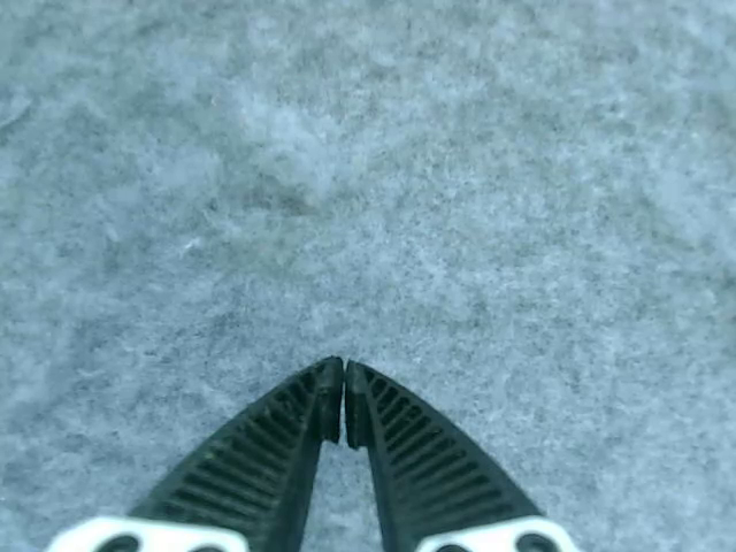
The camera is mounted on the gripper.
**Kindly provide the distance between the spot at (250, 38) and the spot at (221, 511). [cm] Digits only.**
12.7

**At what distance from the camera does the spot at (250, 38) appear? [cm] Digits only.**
15.0

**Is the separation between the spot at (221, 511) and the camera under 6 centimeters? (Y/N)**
N

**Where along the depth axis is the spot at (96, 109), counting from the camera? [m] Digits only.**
0.148

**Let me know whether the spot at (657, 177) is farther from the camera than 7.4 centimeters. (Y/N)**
Y

